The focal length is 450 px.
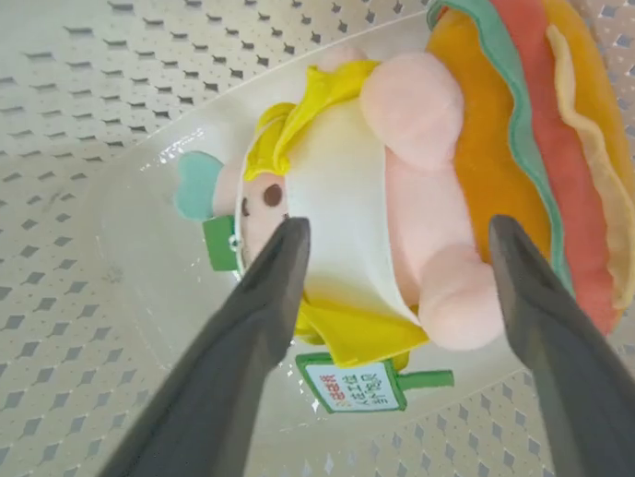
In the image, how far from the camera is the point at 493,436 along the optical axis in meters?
0.211

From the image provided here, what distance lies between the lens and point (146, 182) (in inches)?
9.80

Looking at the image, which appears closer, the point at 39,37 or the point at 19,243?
the point at 39,37

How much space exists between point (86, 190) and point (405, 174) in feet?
0.547

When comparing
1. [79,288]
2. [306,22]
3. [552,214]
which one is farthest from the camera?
[79,288]

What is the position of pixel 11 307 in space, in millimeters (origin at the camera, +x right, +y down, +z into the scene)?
(-119, 27, 204)

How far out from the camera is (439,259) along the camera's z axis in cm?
14.5

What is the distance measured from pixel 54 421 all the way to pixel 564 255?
20.8cm

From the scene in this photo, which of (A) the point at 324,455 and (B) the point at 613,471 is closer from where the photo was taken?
(B) the point at 613,471

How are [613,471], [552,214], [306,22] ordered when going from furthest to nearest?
[306,22], [552,214], [613,471]

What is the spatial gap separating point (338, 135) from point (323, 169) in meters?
0.013

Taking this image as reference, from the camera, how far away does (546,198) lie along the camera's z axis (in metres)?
0.133

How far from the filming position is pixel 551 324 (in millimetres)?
69

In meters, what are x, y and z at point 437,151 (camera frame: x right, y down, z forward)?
(0.039, -0.028, 0.143)

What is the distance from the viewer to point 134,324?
0.842ft

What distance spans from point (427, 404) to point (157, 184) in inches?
7.24

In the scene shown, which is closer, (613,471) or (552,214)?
(613,471)

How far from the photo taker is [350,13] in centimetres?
18.3

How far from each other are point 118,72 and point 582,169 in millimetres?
167

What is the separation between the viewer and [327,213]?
157mm

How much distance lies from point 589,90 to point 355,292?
0.347 ft

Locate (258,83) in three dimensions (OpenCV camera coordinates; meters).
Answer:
(-0.029, -0.075, 0.224)

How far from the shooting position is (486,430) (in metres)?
0.217
